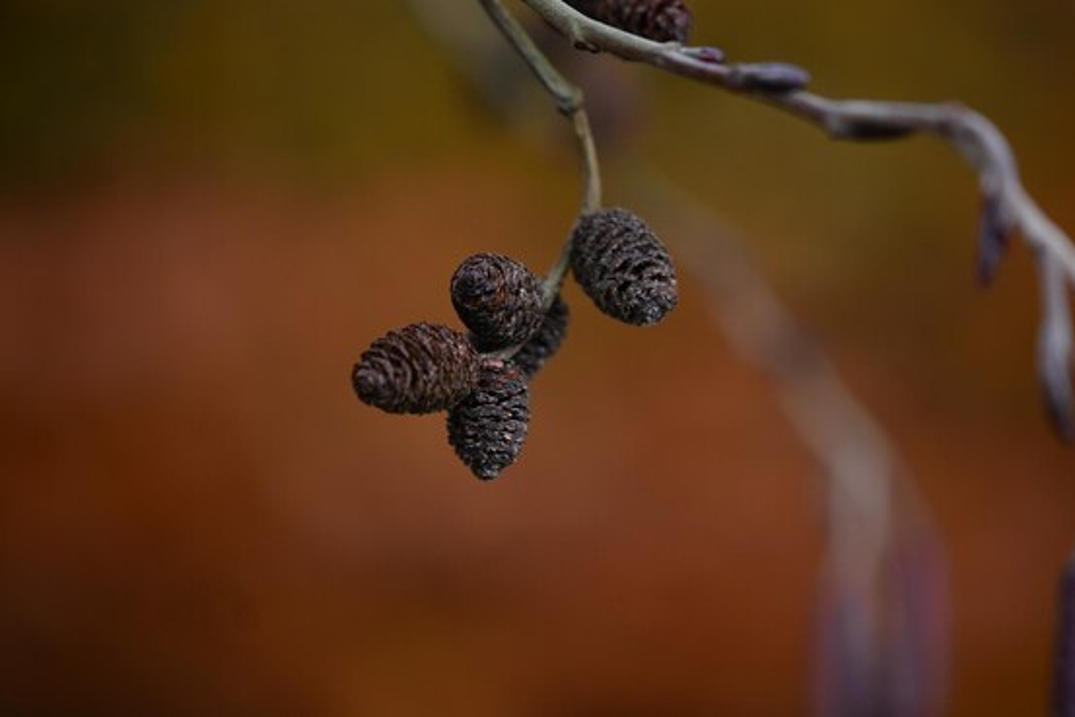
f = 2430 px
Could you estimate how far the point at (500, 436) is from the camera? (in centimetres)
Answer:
29.1
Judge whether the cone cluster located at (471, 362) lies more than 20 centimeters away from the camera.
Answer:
yes
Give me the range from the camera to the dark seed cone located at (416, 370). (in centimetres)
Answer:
28.2
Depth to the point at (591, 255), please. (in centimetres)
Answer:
30.2
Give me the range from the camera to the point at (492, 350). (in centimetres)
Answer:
30.2
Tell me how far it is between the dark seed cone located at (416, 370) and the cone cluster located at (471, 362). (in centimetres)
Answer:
1.0
